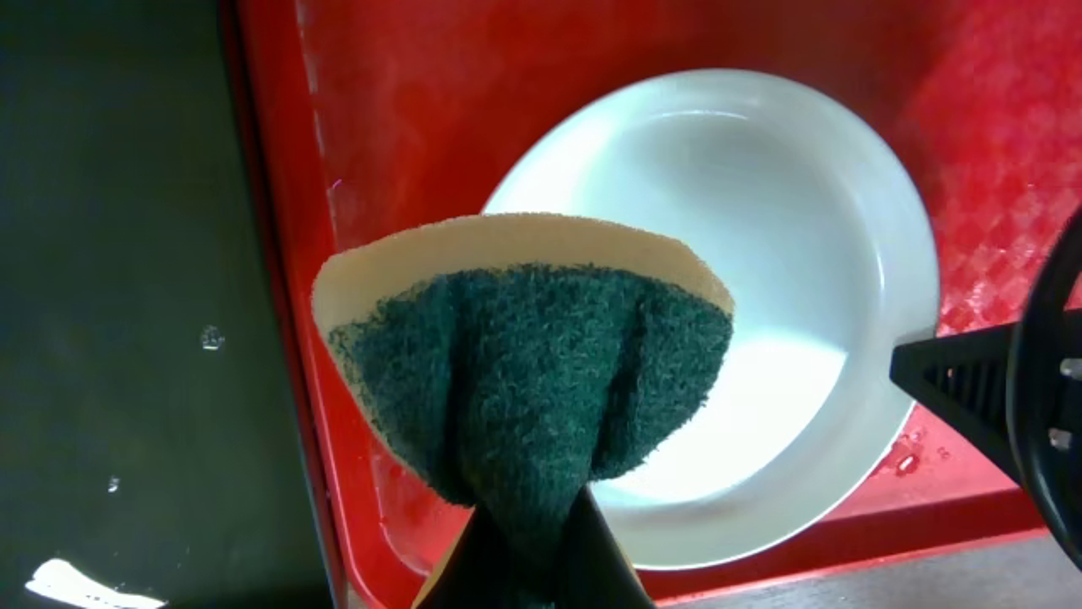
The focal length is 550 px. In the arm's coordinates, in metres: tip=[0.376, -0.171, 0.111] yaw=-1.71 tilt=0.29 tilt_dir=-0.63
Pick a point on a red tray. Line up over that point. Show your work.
Red tray: pixel (411, 90)
Going straight down, the gripper lands at: (537, 499)
Offset right in the image ≈ -0.028 m
Offset up in the image ≈ 0.087 m
Image right, in the arm's axes = (cos(yaw), sin(yaw)) = (cos(-1.71), sin(-1.71)) = (-0.139, -0.990)
Image up, in the arm's axes = (-sin(yaw), cos(yaw)) = (0.990, -0.139)
Move = offset right × image right + offset up × image up = -0.028 × (-0.139, -0.990) + 0.087 × (0.990, -0.139) = (0.090, 0.016) m
Goal = tip + move = (0.376, -0.171) + (0.090, 0.016) = (0.466, -0.155) m
Distance to move = √(0.090² + 0.016²) = 0.091 m
Already lined up (within 0.02 m)? 0.091 ≥ 0.02, so no
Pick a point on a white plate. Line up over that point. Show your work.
White plate: pixel (715, 158)
Going straight down, the gripper lands at: (537, 499)
Offset right in the image ≈ 0.081 m
Offset up in the image ≈ 0.066 m
Image right, in the arm's axes = (cos(yaw), sin(yaw)) = (cos(-1.71), sin(-1.71)) = (-0.139, -0.990)
Image up, in the arm's axes = (-sin(yaw), cos(yaw)) = (0.990, -0.139)
Move = offset right × image right + offset up × image up = 0.081 × (-0.139, -0.990) + 0.066 × (0.990, -0.139) = (0.054, -0.089) m
Goal = tip + move = (0.376, -0.171) + (0.054, -0.089) = (0.430, -0.260) m
Distance to move = √(0.054² + (-0.089)²) = 0.104 m
Already lined up (within 0.02 m)? 0.104 ≥ 0.02, so no
